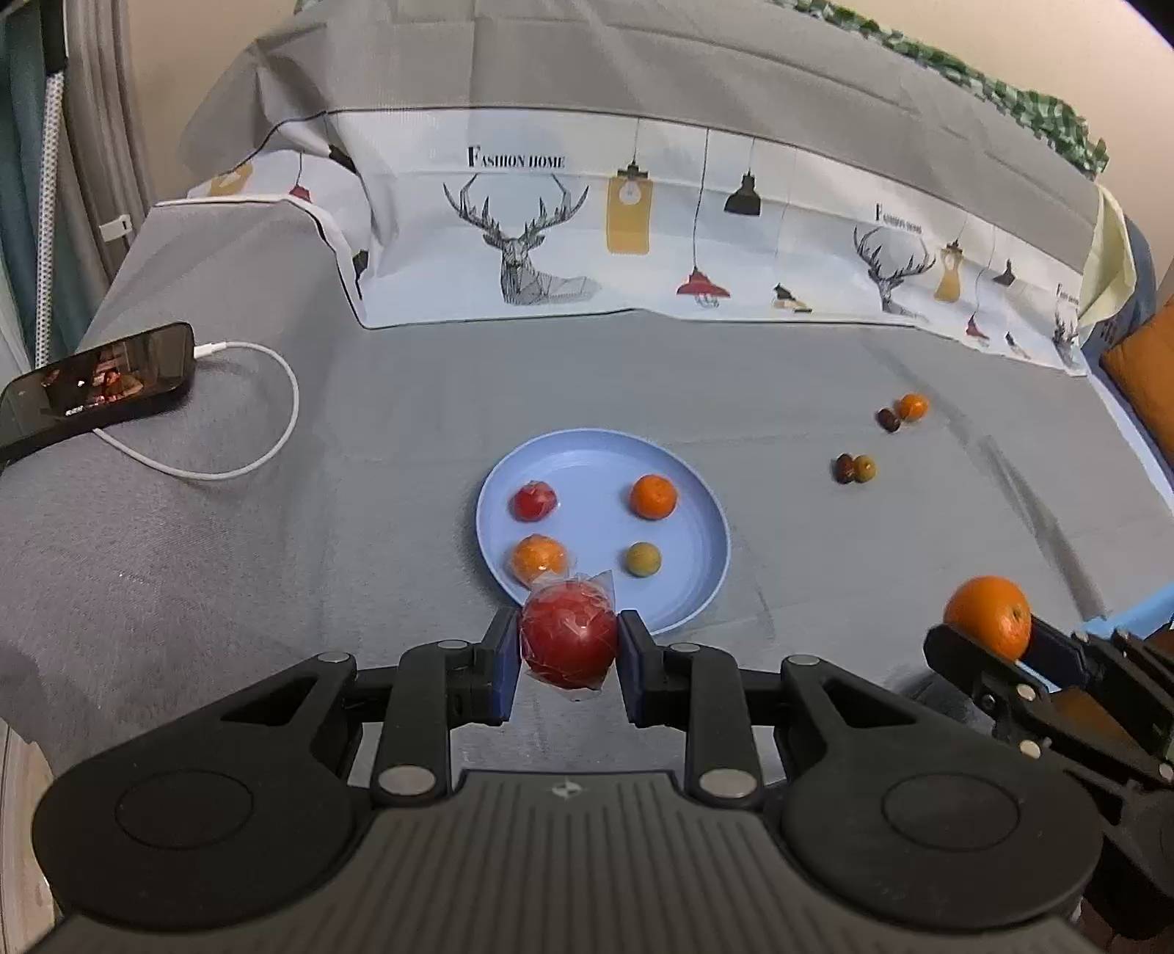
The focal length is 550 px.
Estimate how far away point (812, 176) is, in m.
0.65
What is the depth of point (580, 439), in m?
0.48
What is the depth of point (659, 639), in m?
0.39
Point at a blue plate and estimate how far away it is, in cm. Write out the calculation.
Position in the image: (593, 468)
Endpoints: (479, 496), (729, 555)
Span in pixels = √((729 - 479)² + (555 - 496)²) = 257 px
Real span ≈ 20.3 cm
Distance from the camera = focal length × real span / span in pixels = 550 × 20.3 / 257 = 43.4 cm
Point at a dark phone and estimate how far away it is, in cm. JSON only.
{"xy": [136, 376], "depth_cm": 25.0}
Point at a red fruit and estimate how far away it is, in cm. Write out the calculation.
Position in the image: (536, 498)
Endpoints: (514, 516), (552, 488)
Span in pixels = √((552 - 514)² + (516 - 488)²) = 47 px
Real span ≈ 3.7 cm
Distance from the camera = focal length × real span / span in pixels = 550 × 3.7 / 47 = 43.3 cm
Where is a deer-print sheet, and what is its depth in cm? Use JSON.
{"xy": [462, 213], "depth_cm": 61.8}
